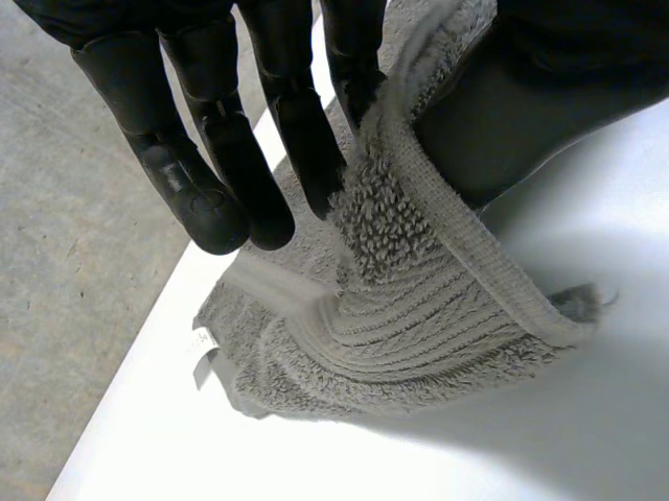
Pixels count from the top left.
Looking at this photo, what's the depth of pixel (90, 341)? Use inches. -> 24.3 inches
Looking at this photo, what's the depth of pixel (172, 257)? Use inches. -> 26.9 inches
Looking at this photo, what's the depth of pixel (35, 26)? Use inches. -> 22.8 inches
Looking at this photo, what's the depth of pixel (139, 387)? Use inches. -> 20.4 inches
